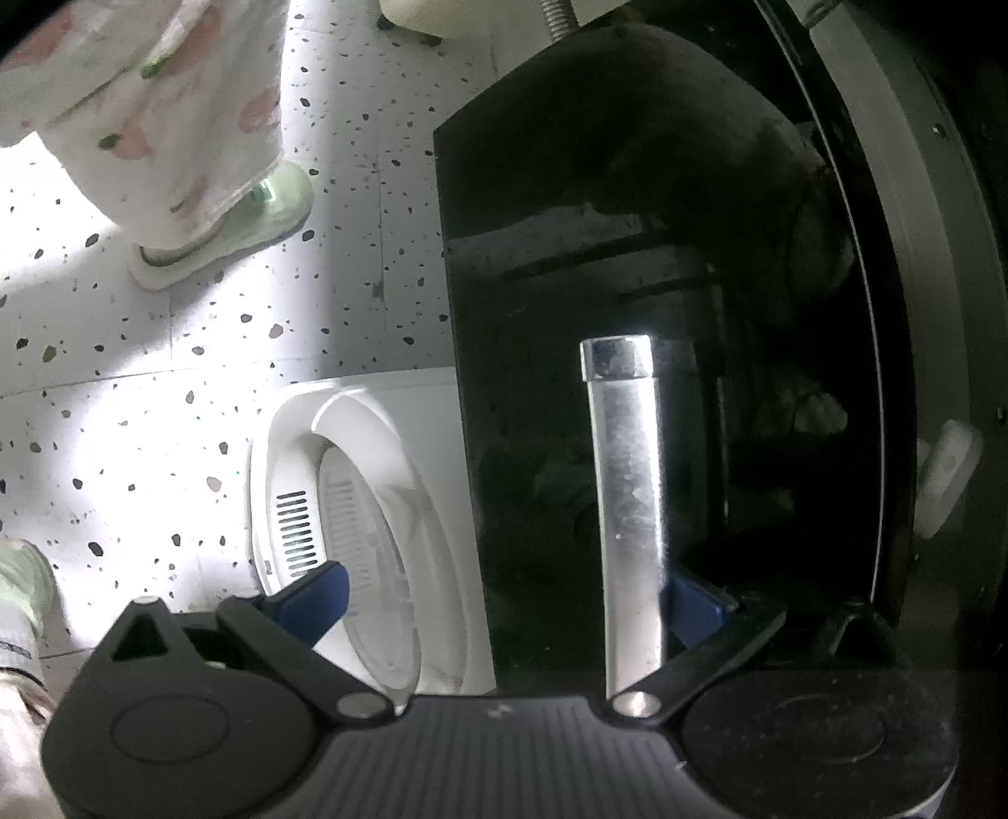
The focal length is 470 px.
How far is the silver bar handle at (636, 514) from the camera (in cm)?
11.4
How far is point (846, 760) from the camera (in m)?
0.036
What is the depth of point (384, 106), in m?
0.603
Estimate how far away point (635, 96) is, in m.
0.120
